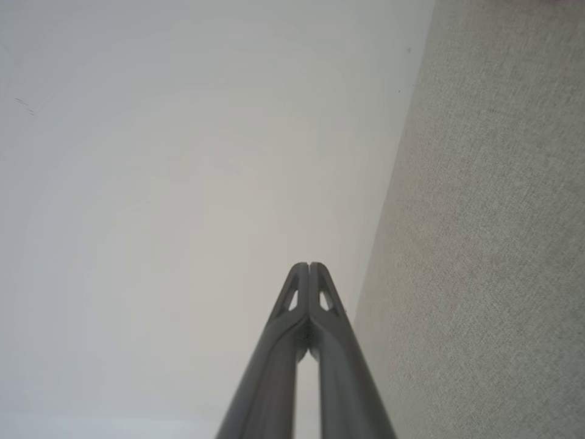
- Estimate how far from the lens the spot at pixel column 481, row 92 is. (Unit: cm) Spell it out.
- Nineteen centimetres
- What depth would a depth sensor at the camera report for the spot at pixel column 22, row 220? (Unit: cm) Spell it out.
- Fifty centimetres
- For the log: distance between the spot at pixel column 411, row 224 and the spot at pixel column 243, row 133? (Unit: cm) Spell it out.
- Thirty-one centimetres
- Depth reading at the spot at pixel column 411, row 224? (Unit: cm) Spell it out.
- Twenty-eight centimetres
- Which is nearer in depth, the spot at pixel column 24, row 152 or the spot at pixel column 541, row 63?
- The spot at pixel column 541, row 63
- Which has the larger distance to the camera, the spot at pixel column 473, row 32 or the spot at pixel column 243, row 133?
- The spot at pixel column 243, row 133
